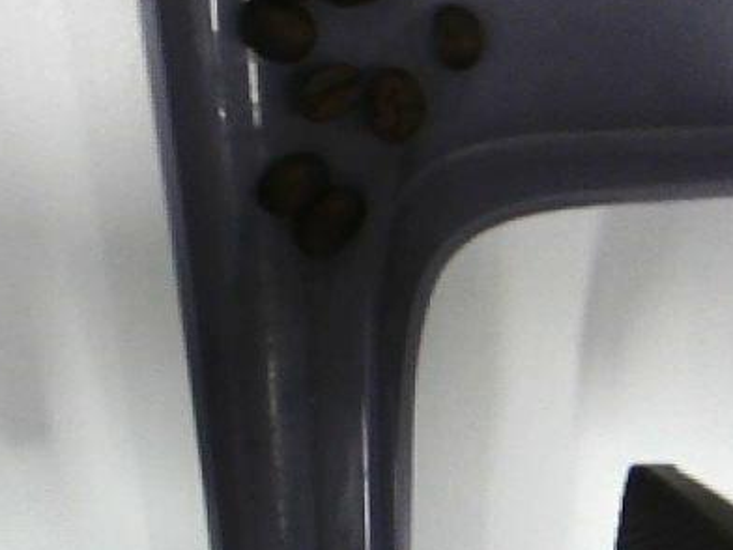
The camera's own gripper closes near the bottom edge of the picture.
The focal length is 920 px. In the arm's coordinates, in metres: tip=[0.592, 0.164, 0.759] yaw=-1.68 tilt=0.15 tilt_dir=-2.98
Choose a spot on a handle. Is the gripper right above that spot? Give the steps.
Handle: pixel (300, 506)
Going straight down, the gripper lands at: (283, 367)
Offset right in the picture ≈ 0.003 m
Offset up in the picture ≈ -0.028 m
Picture right, in the arm's axes = (cos(yaw), sin(yaw)) = (cos(-1.68), sin(-1.68)) = (-0.109, -0.994)
Picture up, in the arm's axes = (-sin(yaw), cos(yaw)) = (0.994, -0.109)
Move = offset right × picture right + offset up × picture up = 0.003 × (-0.109, -0.994) + (-0.028) × (0.994, -0.109) = (-0.028, 0.000) m
New position = tip + move = (0.592, 0.164) + (-0.028, 0.000) = (0.564, 0.164) m
Length of the move = √((-0.028)² + 0.000²) = 0.028 m
Lined up (within 0.02 m)? 0.028 ≥ 0.02, so no
